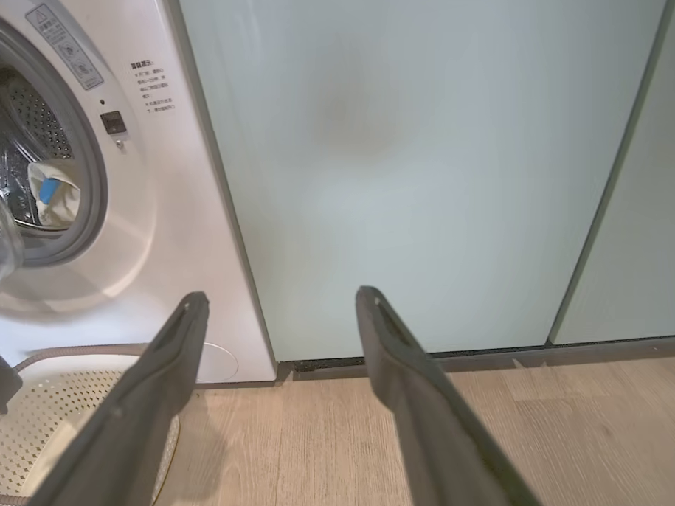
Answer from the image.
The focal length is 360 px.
Operator: What is the distance between the camera and the wooden floor at 551,431 (millimeters)? A rough figure will do. Write numbers in words.
Robot: five hundred sixty-nine millimetres
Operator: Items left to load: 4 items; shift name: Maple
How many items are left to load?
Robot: There are 4 items left to load.
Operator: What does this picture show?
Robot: A two-fingered gripper is in front of pale green panels, with an open white front-loading machine and a perforated basket on the left, above a light wooden floor.
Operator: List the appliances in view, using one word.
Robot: Washer
Operator: Which one is closer to the lens, the basket at 34,423 or the machine at 167,210, in this image?
Robot: the machine
Operator: Given 220 millimetres, is the pale green cabinets at 403,136 nearer the camera than that? (yes/no)
Robot: no
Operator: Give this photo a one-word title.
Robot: Laundry
